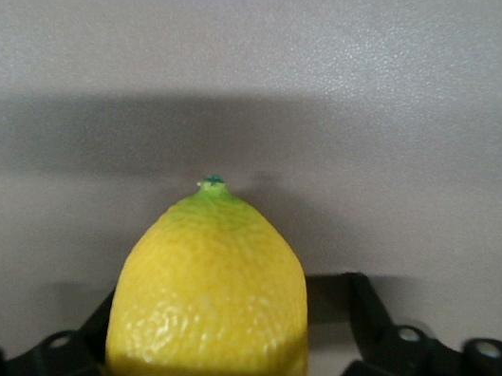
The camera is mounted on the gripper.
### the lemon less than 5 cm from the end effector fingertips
No

